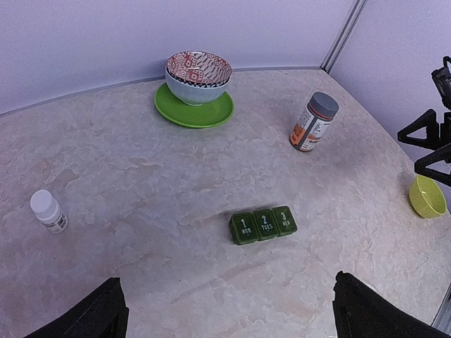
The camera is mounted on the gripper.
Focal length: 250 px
What's the distance between the gripper's fingertips and the bottle at (47, 210)? [cm] Leave out the unit.
23.7
